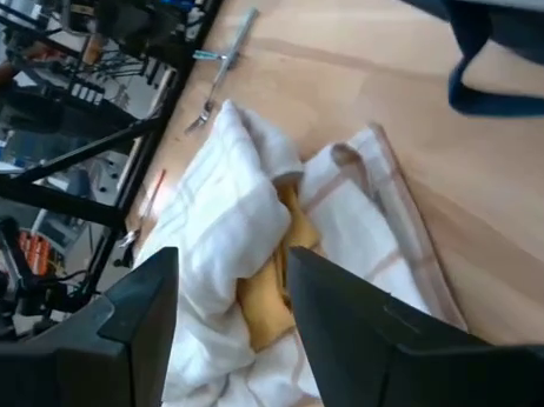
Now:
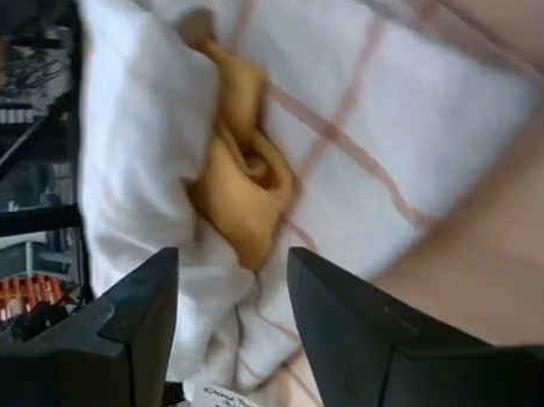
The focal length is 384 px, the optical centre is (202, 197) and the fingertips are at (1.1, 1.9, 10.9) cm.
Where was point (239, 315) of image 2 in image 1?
[229, 377]
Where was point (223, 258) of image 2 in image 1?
[240, 335]
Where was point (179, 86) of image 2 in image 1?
[265, 223]
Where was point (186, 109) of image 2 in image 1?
[262, 239]
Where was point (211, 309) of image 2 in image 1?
[219, 366]
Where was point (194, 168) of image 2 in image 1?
[249, 273]
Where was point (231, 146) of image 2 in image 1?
[278, 269]
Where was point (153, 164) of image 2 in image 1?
[227, 263]
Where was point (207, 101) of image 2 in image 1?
[277, 238]
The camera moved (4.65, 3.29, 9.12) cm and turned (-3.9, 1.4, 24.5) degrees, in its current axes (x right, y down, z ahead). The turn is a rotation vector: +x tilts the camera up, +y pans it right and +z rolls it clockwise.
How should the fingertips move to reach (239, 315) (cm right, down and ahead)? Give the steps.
In image 1: (229, 377)
Lens distortion: small
Without the rotation = (229, 377) rotated by (3.9, -1.4, -24.5) degrees = (284, 322)
Disparity in x = 284 - 239 = 45 px
Pixels from centre = 284 - 202 = 82 px
Depth = (focal length * move right - pixels from centre * move ahead) / disparity = (384 * 4.65 - 82 * 9.12) / 45 = (1785.6 - 747.84) / 45 = 1037.76 / 45 = 23.1 cm
Right of the camera = (x - centre x) * depth / focal length = (239 - 202) * 23.1 / 384 = 2.2 cm
Down from the camera = (y - centre y) * depth / focal length = (315 - 197) * 23.1 / 384 = 7.1 cm
Offset = (right, down, depth) - fingertips = (2.2, 7.1, 23.1) - (1.1, 1.9, 10.9) = (1.1, 5.2, 12.2) cm
If I closed now, would that point be between the fingertips? no
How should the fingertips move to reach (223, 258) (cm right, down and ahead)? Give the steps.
In image 1: (240, 335)
Lens distortion: small
Without the rotation = (240, 335) rotated by (3.9, -1.4, -24.5) degrees = (277, 281)
Disparity in x = 277 - 223 = 54 px
Pixels from centre = 277 - 202 = 75 px
Depth = (focal length * move right - pixels from centre * move ahead) / disparity = (384 * 4.65 - 75 * 9.12) / 54 = (1785.6 - 684) / 54 = 1101.6 / 54 = 20.4 cm
Right of the camera = (x - centre x) * depth / focal length = (223 - 202) * 20.4 / 384 = 1.1 cm
Down from the camera = (y - centre y) * depth / focal length = (258 - 197) * 20.4 / 384 = 3.2 cm
Offset = (right, down, depth) - fingertips = (1.1, 3.2, 20.4) - (1.1, 1.9, 10.9) = (0.0, 1.3, 9.5) cm
If I closed now, would that point be between the fingertips? no
